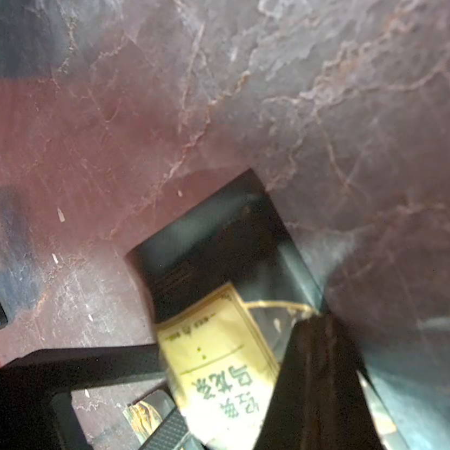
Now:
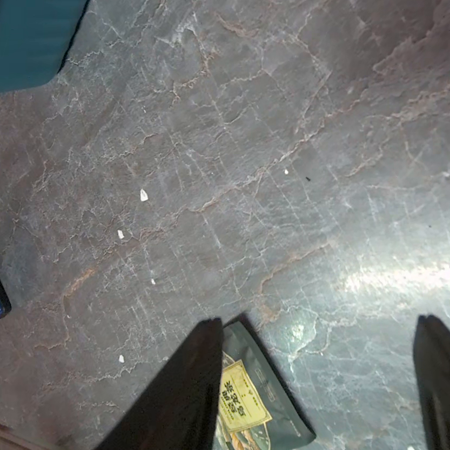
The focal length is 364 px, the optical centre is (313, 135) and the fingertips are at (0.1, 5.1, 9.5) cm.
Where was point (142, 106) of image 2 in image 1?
[34, 103]
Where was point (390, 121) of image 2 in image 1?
[299, 107]
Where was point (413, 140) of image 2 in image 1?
[340, 143]
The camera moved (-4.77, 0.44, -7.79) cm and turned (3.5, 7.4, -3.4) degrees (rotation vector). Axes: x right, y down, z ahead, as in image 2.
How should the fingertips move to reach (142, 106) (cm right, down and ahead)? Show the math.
Match in image 1: (34, 103)
Lens distortion: small
Corrected for the turn = (34, 103) rotated by (-3.5, -7.4, 3.4) degrees = (-45, 103)
Parallax in x = -45 - 142 = -187 px
Pixels from centre = -45 - 313 = -358 px
Depth = (focal length * move right - pixels from centre * move ahead) / parallax = (364 * (-4.77) - (-358) * (-7.79)) / (-187) = (-1736.28 - 2788.82) / (-187) = -4525.1 / (-187) = 24.2 cm
Right of the camera = (x - centre x) * depth / focal length = (142 - 313) * 24.2 / 364 = -11.4 cm
Down from the camera = (y - centre y) * depth / focal length = (106 - 135) * 24.2 / 364 = -1.9 cm
Offset = (right, down, depth) - fingertips = (-11.4, -1.9, 24.2) - (0.1, 5.1, 9.5) = (-11.5, -7.0, 14.7) cm
Between the fingers? no
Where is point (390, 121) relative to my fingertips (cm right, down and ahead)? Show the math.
Match in image 1: (299, 107)
Lens distortion: small
Corrected for the turn = (299, 107) rotated by (-3.5, -7.4, 3.4) degrees = (253, 127)
Parallax in x = 253 - 390 = -137 px
Pixels from centre = 253 - 313 = -60 px
Depth = (focal length * move right - pixels from centre * move ahead) / parallax = (364 * (-4.77) - (-60) * (-7.79)) / (-137) = (-1736.28 - 467.4) / (-137) = -2203.68 / (-137) = 16.1 cm
Right of the camera = (x - centre x) * depth / focal length = (390 - 313) * 16.1 / 364 = 3.4 cm
Down from the camera = (y - centre y) * depth / focal length = (121 - 135) * 16.1 / 364 = -0.6 cm
Offset = (right, down, depth) - fingertips = (3.4, -0.6, 16.1) - (0.1, 5.1, 9.5) = (3.3, -5.7, 6.6) cm
Between the fingers? no
